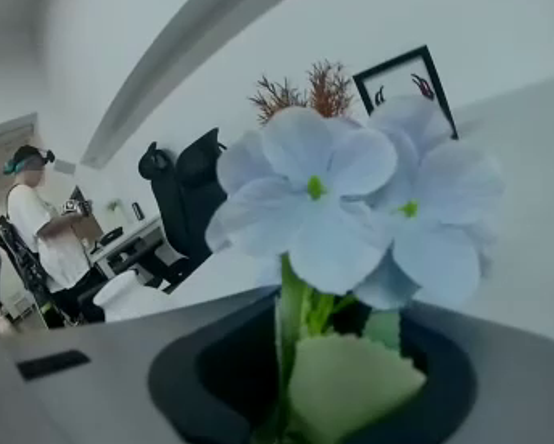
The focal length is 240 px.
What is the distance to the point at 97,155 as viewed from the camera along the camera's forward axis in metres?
1.892

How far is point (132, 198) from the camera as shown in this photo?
1.957 metres

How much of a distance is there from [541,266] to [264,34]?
94.7 centimetres

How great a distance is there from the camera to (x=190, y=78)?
38.71 inches

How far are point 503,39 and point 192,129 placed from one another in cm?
129.3

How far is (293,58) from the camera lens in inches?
27.75

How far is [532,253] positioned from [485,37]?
2.195 ft

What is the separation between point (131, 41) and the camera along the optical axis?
2.827 ft

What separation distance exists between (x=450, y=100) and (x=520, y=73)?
22.8 centimetres

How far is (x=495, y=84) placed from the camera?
43.2cm

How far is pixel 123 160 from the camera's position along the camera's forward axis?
5.700 feet

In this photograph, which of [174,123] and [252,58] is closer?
[252,58]

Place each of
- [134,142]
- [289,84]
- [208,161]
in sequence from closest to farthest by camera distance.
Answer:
1. [289,84]
2. [208,161]
3. [134,142]

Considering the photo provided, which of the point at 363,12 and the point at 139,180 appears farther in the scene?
the point at 139,180

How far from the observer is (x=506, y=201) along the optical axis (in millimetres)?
192

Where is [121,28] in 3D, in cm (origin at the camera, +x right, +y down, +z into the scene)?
(-78.6, -85.1, 85.5)

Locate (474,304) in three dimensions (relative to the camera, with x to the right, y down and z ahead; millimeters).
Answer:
(140, 69, 144)
